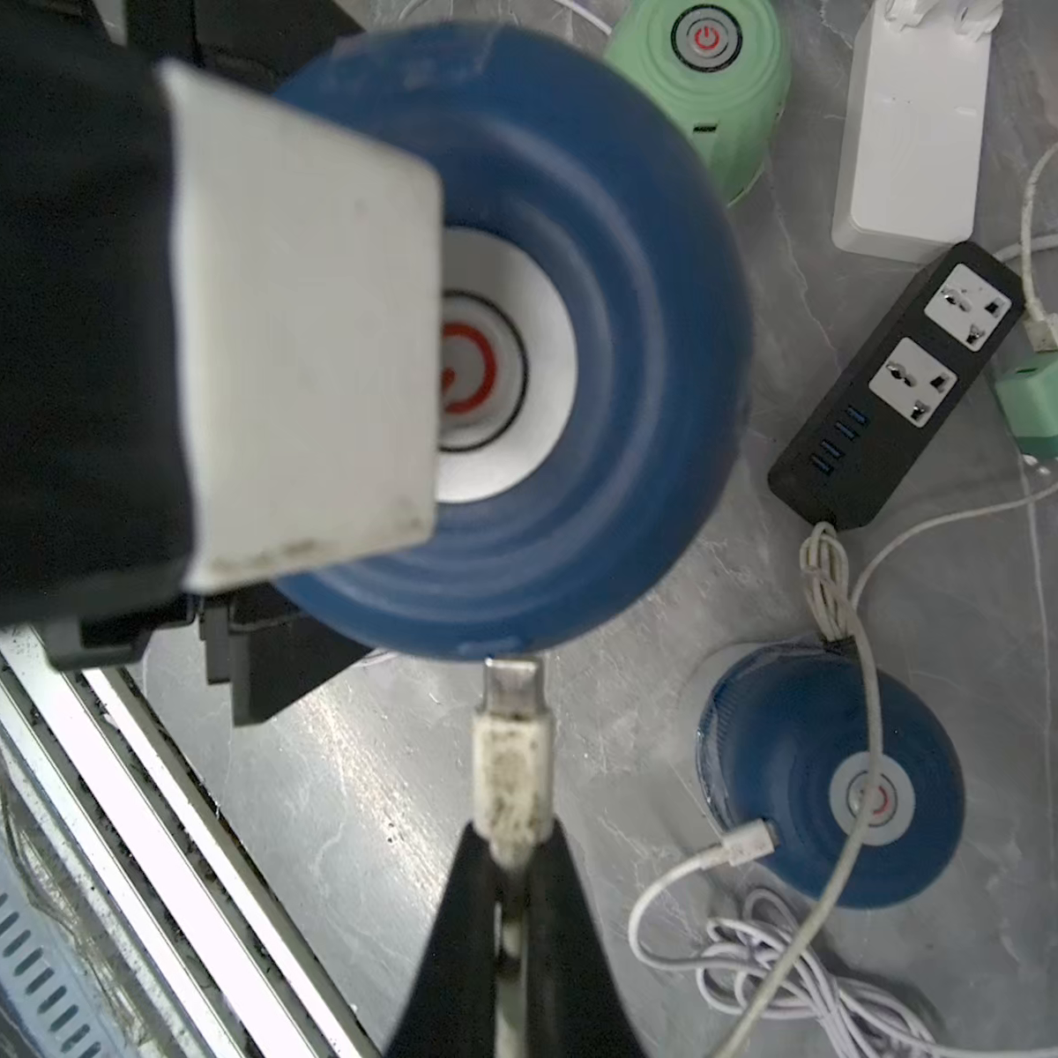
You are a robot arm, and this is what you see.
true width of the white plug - 1.1 cm.
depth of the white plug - 7.9 cm.
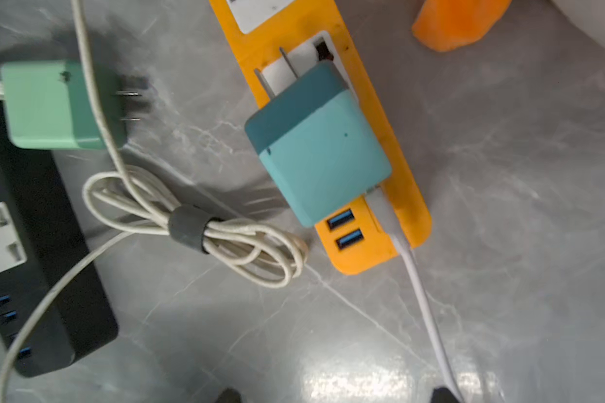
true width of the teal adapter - 4.0 cm.
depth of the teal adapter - 11.9 cm.
